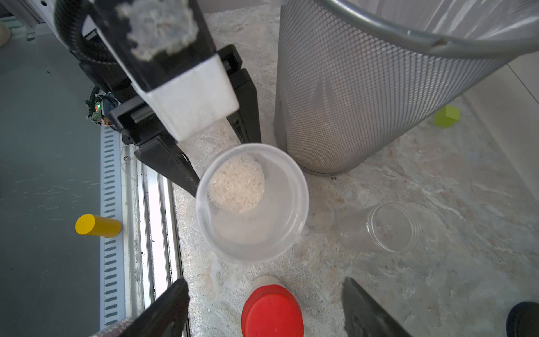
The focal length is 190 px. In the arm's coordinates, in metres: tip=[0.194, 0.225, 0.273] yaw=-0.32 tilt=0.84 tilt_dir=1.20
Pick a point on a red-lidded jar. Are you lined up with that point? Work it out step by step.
Red-lidded jar: at (273, 312)
Spot straight below the gripper: (253, 266)
Gap right in the picture ≈ 0.020 m
Gap up in the picture ≈ -0.039 m
Picture right, in the arm's axes = (cos(yaw), sin(yaw)) = (cos(-0.32), sin(-0.32)) = (0.949, -0.315)
Picture up, in the arm's axes = (-sin(yaw), cos(yaw)) = (0.315, 0.949)
Move = gap right · picture right + gap up · picture up = 0.020 · (0.949, -0.315) + (-0.039) · (0.315, 0.949) = (0.007, -0.043) m
Goal = tip + move = (0.194, 0.225) + (0.007, -0.043) = (0.201, 0.182) m
Distance to move = √(0.007² + (-0.043)²) = 0.044 m
Lined up (within 0.02 m)? 0.044 ≥ 0.02, so no
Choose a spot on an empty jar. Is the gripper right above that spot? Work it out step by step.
Empty jar: at (390, 227)
Spot straight below the gripper: (253, 266)
Gap right in the picture ≈ 0.185 m
Gap up in the picture ≈ 0.051 m
Picture right, in the arm's axes = (cos(yaw), sin(yaw)) = (cos(-0.32), sin(-0.32)) = (0.949, -0.315)
Picture up, in the arm's axes = (-sin(yaw), cos(yaw)) = (0.315, 0.949)
Move = gap right · picture right + gap up · picture up = 0.185 · (0.949, -0.315) + 0.051 · (0.315, 0.949) = (0.192, -0.010) m
Goal = tip + move = (0.194, 0.225) + (0.192, -0.010) = (0.386, 0.215) m
Distance to move = √(0.192² + (-0.010)²) = 0.192 m
Lined up (within 0.02 m)? 0.192 ≥ 0.02, so no
